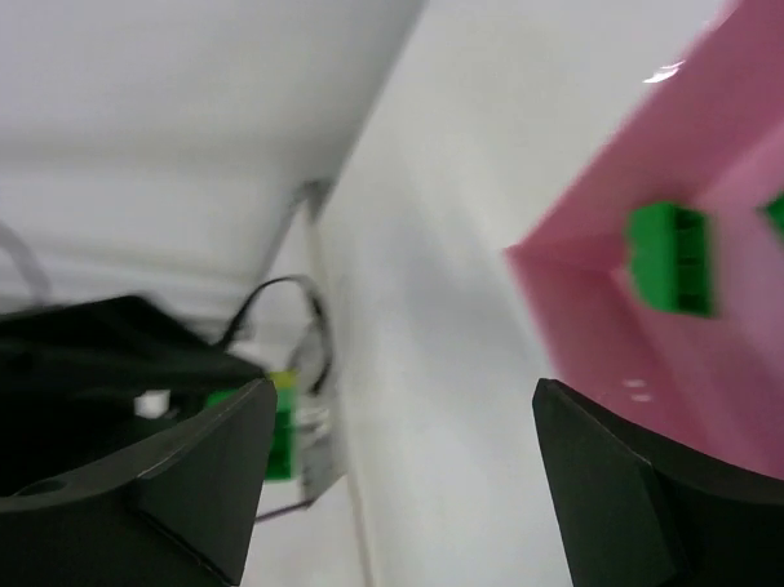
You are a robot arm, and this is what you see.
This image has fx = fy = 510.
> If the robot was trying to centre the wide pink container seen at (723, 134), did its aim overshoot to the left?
Yes
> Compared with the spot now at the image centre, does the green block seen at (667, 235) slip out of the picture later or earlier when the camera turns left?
Earlier
